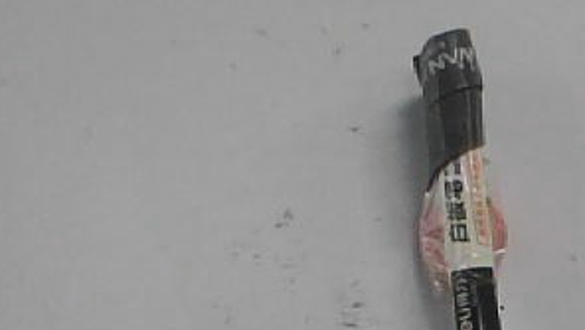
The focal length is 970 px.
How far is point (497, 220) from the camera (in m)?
0.328
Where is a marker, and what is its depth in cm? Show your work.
Position in the image: (457, 244)
Edge pixels: (419, 242), (506, 239)
Apparent size = √((506 − 419)² + (242 − 239)²) = 87 px
Actual size ≈ 3.0 cm
Depth = focal length × actual size / apparent size = 970 × 3.0 / 87 = 33.4 cm
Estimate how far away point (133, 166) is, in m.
0.343
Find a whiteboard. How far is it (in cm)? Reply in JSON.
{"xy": [40, 163], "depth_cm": 34.3}
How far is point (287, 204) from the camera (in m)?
0.340
